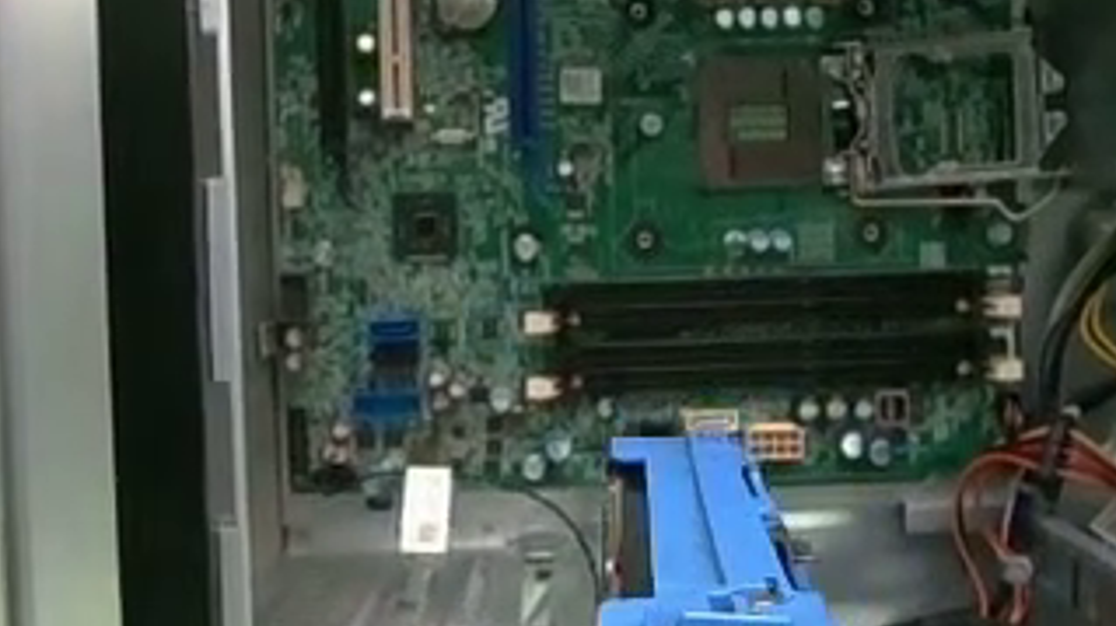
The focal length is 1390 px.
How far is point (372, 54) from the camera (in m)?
0.451
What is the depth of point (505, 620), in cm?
36.1
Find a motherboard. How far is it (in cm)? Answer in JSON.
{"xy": [666, 120], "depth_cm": 46.2}
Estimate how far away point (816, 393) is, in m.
0.462
